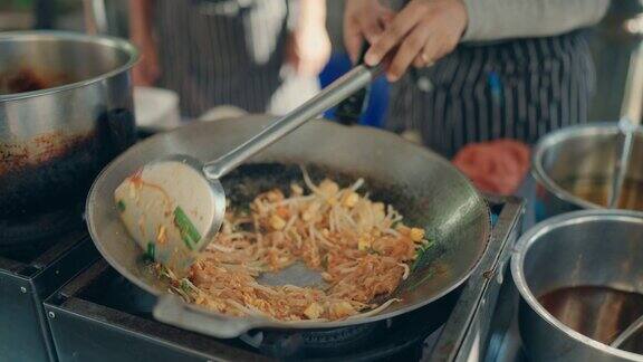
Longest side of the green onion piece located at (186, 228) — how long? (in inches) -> about 2.0in
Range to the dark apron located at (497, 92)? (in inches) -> about 64.0in
